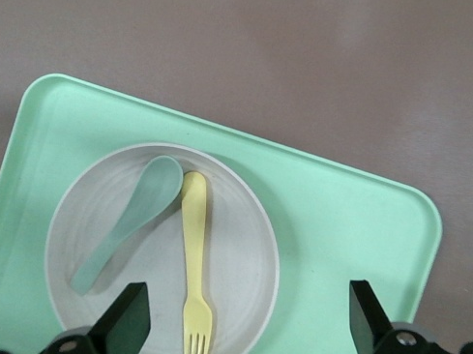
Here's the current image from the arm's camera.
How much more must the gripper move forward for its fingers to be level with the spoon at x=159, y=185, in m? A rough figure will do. Roughly 0.16 metres ahead of the tips.
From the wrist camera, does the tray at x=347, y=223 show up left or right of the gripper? I'm going with right.
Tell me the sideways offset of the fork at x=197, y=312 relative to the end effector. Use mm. 53 millimetres to the left or so.
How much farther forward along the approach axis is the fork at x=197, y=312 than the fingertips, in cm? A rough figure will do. Roughly 14 centimetres ahead of the tips.
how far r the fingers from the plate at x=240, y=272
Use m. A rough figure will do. Around 0.16 metres to the plate at x=240, y=272.
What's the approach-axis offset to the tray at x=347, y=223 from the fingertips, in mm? That'd be 148 millimetres.
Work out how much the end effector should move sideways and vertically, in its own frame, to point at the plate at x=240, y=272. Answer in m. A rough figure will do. Shift 0.02 metres to the left and 0.06 metres down.
